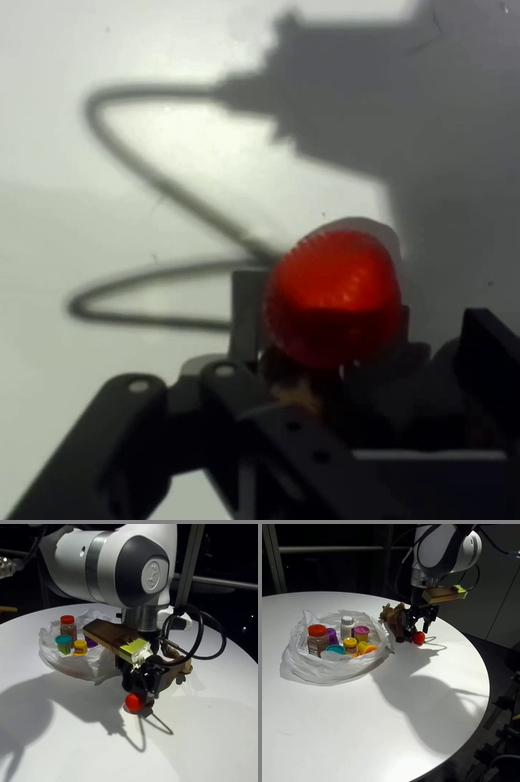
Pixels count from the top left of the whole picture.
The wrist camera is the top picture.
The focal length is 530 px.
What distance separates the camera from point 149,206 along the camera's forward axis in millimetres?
197

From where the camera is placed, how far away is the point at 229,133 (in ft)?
0.614

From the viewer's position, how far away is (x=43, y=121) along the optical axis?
0.191m

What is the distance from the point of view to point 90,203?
198 millimetres

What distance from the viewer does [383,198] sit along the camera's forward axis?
18.9 centimetres

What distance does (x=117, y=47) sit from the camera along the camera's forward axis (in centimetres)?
18.2

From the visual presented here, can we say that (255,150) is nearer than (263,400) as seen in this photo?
No

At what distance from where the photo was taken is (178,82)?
0.184 meters

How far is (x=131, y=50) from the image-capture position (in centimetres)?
18.2

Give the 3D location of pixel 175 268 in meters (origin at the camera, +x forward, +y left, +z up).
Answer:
(0.203, 0.032, -0.003)

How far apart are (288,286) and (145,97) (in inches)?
3.31

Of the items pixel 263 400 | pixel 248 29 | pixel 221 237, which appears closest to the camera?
pixel 263 400

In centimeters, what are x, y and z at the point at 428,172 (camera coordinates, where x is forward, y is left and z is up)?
(18.5, -5.9, 3.1)

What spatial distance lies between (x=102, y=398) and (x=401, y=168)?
127mm

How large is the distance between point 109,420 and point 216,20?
5.29 inches

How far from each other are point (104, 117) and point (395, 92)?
102 mm

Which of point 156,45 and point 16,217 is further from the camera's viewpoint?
point 16,217
